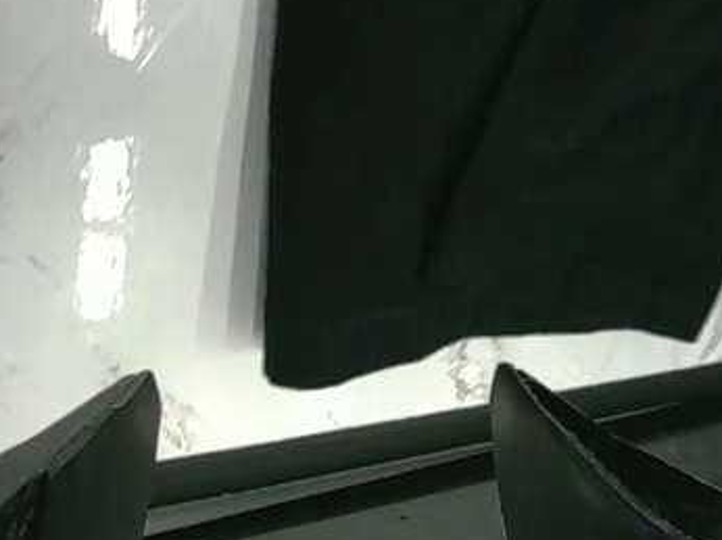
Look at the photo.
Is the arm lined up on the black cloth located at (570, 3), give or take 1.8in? No
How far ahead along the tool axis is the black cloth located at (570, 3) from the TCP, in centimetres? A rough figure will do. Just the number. 12
